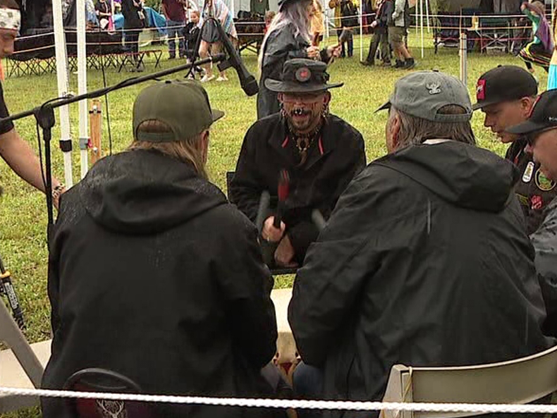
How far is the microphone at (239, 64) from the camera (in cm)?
344.5
